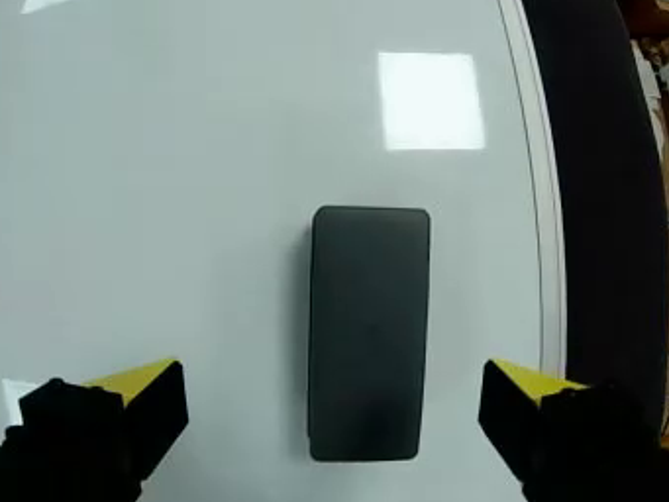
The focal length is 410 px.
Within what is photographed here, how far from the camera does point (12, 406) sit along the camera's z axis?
0.186 m

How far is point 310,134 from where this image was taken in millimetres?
199

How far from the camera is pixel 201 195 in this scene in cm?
19.6

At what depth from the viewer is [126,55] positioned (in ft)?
0.635

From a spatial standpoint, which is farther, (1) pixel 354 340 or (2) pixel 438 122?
(2) pixel 438 122

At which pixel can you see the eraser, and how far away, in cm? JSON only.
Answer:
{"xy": [369, 328], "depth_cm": 16.1}

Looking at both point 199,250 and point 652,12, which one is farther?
point 652,12

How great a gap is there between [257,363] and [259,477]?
67mm

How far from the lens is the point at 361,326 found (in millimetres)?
161

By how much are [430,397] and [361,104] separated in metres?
0.155

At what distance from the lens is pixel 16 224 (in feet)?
0.617

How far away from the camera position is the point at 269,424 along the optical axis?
197 mm

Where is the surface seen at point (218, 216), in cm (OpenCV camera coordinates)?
(-5.6, -1.6, 19.6)

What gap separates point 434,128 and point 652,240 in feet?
0.563

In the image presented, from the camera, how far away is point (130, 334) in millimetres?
192

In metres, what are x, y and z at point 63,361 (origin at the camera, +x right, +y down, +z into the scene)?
(-0.150, 0.065, 0.189)

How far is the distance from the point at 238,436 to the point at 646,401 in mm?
269
